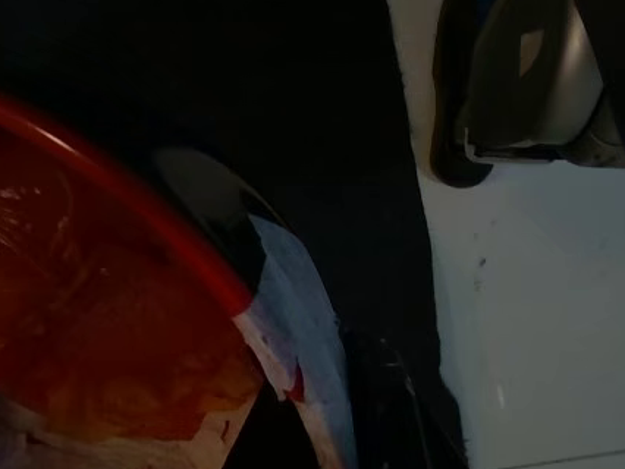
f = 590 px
Question: Report the depth value at the spot at (x=28, y=334). (in cm) Number only.
Answer: 11.8

Question: depth from camera for the orange bag at (x=66, y=295)
(in cm) Number only.
Answer: 11.9

Question: Give me the range from the camera to the spot at (x=376, y=59). (in cm) Number only.
Answer: 56.0

Question: Quick check: how far is the red basket at (x=38, y=370) from the orange bag at (x=66, y=295)? (in cm) Number only.
Answer: 1.9

Question: From this vantage point, how far off is the red basket at (x=38, y=370)? (in cm) Number only.
Answer: 12.2

Question: how far away is the spot at (x=143, y=321) from the camera in this shot
(in cm) Number only.
Answer: 12.3

Question: Give me the range from the camera to the spot at (x=423, y=305). (in cm) Number only.
Answer: 63.4

